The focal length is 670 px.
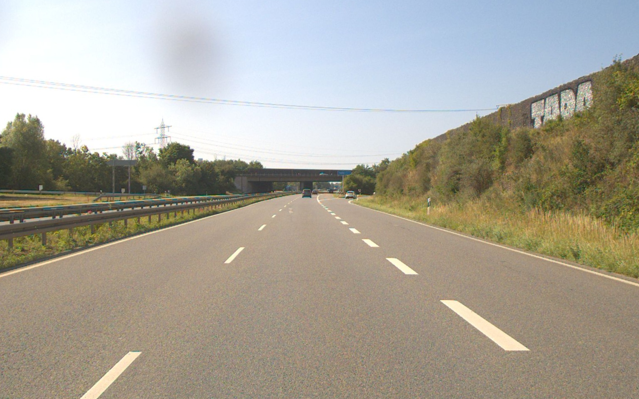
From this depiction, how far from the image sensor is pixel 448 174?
148 ft

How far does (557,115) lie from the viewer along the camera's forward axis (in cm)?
3469

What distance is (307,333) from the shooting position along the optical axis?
7.13 meters

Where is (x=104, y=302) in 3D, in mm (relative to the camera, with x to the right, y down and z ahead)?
(-2854, 1299, 8868)

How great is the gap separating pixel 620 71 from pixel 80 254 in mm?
21965

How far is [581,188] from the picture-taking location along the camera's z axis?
25.4 metres

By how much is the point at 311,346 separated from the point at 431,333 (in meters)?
1.45

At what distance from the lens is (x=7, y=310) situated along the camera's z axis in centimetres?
819

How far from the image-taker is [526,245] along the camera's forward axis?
18.9 meters

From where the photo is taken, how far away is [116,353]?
6.04m

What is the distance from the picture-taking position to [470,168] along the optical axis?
4003cm

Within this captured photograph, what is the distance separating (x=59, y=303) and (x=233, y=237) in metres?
12.4

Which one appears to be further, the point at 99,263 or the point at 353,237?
the point at 353,237

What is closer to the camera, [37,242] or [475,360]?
[475,360]

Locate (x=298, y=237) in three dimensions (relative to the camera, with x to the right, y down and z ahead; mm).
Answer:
(-667, 1172, 21779)

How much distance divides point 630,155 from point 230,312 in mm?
20181

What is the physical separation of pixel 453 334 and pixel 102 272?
23.7 ft

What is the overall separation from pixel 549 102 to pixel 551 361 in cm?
3699

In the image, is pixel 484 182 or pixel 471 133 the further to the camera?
pixel 471 133

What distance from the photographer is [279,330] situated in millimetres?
7303

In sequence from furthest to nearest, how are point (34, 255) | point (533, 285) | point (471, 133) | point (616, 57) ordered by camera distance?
point (471, 133) → point (616, 57) → point (34, 255) → point (533, 285)

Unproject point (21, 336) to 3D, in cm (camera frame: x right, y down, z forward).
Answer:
(-302, 132, 678)

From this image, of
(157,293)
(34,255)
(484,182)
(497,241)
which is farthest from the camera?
(484,182)
